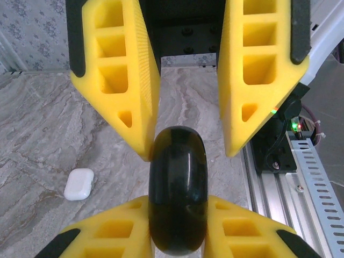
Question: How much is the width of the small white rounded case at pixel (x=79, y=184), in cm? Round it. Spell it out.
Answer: five centimetres

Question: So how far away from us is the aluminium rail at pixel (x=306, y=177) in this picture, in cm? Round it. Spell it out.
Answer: thirty-seven centimetres

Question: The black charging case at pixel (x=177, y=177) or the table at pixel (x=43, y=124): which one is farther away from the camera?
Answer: the table

